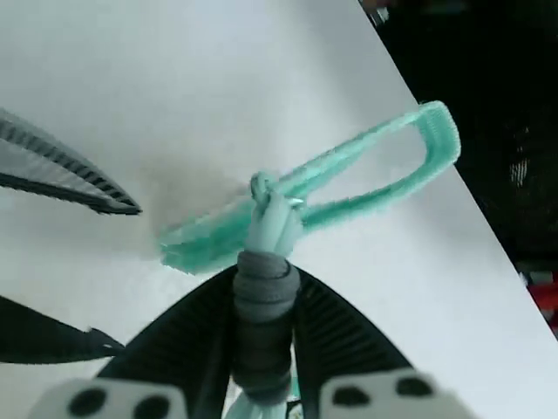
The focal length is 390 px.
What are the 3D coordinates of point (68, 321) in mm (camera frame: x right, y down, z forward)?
(-159, 81, 287)

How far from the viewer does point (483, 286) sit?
461 millimetres

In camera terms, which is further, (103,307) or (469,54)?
(469,54)

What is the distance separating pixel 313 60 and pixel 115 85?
0.215 m

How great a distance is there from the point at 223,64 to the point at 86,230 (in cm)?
20.8

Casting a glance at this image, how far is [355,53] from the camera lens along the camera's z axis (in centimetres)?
47.5

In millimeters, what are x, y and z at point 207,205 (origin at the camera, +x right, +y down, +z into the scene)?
(-71, -4, 353)

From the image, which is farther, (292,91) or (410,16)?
(410,16)

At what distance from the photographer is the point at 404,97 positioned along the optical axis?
490 millimetres

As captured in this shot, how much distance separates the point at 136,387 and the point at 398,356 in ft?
0.182

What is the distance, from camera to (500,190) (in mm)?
538

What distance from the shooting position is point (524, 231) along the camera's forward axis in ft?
1.780

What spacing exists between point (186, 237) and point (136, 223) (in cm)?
4.1

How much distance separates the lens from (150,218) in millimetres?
330

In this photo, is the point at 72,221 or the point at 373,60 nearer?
the point at 72,221

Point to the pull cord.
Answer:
(277, 226)

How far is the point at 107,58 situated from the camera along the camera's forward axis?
1.151 feet

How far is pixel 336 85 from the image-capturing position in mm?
451
